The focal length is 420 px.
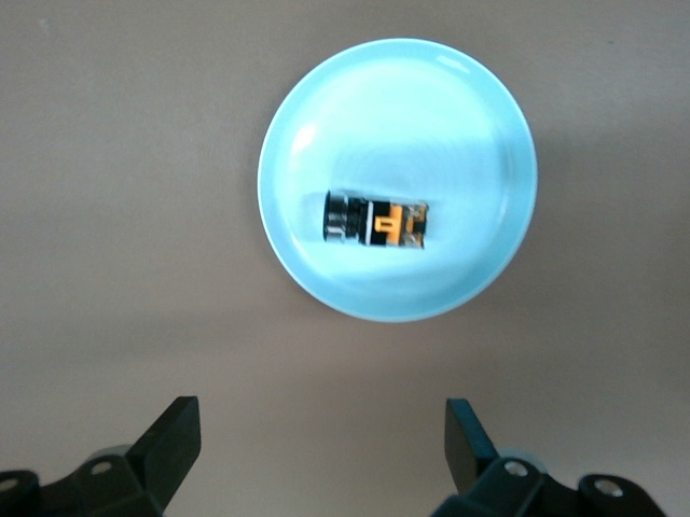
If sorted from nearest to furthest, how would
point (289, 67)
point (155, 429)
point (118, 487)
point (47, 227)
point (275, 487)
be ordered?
point (118, 487) < point (155, 429) < point (289, 67) < point (47, 227) < point (275, 487)

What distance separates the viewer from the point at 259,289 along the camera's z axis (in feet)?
1.026

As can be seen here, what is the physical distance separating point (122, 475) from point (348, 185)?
8.77 inches

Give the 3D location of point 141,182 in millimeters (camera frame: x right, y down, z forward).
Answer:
(-145, -56, 291)

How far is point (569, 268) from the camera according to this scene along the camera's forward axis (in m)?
0.314

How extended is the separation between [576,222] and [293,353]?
0.768 ft

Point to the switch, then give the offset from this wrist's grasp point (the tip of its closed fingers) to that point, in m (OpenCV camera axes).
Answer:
[375, 219], offset (0.027, -0.090, 0.098)

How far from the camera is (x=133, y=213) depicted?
0.296 metres

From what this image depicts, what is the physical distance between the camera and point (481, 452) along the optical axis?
0.378 ft

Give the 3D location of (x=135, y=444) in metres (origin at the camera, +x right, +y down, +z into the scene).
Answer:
(-0.060, 0.051, 0.117)

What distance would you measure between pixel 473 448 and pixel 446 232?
0.200m

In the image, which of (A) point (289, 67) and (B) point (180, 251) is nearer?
(A) point (289, 67)

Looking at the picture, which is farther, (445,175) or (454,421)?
(445,175)

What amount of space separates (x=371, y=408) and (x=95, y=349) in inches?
8.75

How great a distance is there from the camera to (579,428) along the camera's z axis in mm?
349

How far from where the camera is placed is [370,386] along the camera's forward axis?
33.5 centimetres

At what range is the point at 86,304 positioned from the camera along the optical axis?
313 mm

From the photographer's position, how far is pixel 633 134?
0.951 feet
